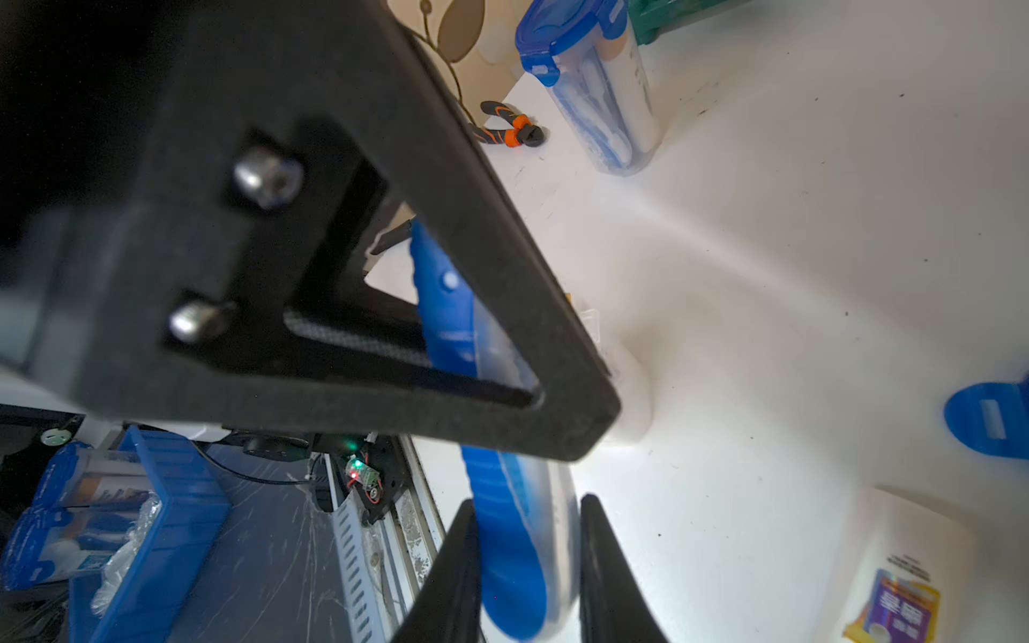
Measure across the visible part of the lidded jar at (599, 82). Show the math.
True size ≈ 8.1 cm
Opposite edges: (551, 95), (644, 72)
Size in pixels = √((644 − 551)² + (95 − 72)²) = 96 px
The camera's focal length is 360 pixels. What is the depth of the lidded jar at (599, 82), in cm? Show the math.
Depth = focal length × true size ÷ size in pixels = 360 × 8.1 ÷ 96 = 30.4 cm
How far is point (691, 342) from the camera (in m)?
0.265
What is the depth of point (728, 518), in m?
0.217
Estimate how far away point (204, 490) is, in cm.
54.0
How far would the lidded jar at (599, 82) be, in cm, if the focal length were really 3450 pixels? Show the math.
Depth = focal length × true size ÷ size in pixels = 3450 × 8.1 ÷ 96 = 291.1 cm
